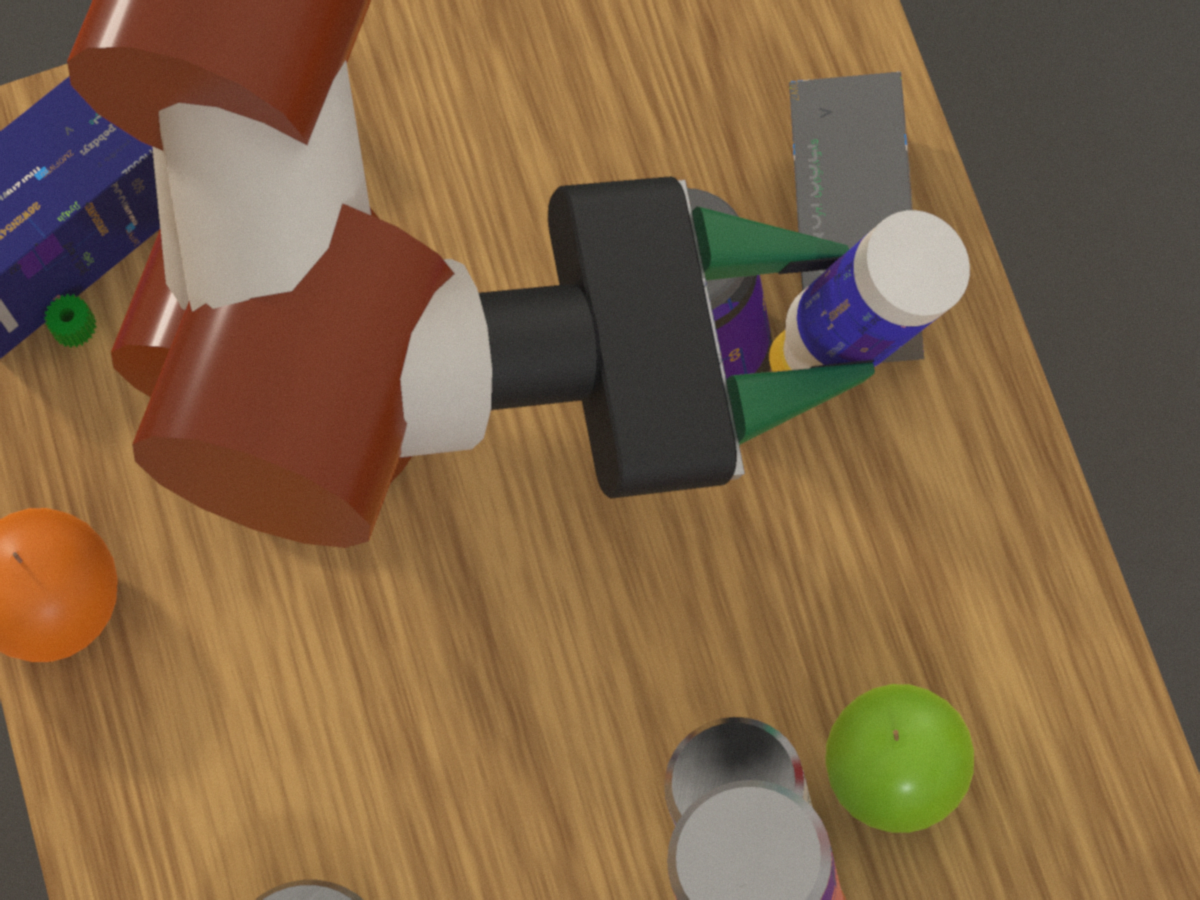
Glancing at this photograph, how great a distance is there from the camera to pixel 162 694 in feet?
5.945

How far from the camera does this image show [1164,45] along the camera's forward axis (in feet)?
8.578

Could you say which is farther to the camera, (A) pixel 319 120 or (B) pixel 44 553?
(B) pixel 44 553

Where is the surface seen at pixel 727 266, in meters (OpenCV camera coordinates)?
(0.054, -0.078, 1.476)

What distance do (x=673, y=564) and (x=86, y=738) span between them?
31.9cm

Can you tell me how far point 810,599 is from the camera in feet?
5.863

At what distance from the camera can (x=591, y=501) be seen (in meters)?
1.822

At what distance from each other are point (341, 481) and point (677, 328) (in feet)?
0.565

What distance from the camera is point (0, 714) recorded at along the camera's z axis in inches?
99.64

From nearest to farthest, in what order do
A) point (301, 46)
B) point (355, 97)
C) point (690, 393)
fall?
1. point (301, 46)
2. point (690, 393)
3. point (355, 97)

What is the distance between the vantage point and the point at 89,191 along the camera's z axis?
1845mm

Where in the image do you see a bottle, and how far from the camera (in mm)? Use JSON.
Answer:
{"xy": [875, 295], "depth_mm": 1430}

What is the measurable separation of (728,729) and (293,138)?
412 mm

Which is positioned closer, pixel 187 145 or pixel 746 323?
pixel 187 145

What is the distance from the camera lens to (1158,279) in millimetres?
2545

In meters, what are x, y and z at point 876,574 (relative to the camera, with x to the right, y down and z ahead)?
(0.142, 0.064, 1.788)

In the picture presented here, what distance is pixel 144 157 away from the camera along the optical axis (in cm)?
184.9

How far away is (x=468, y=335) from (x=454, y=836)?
0.438m
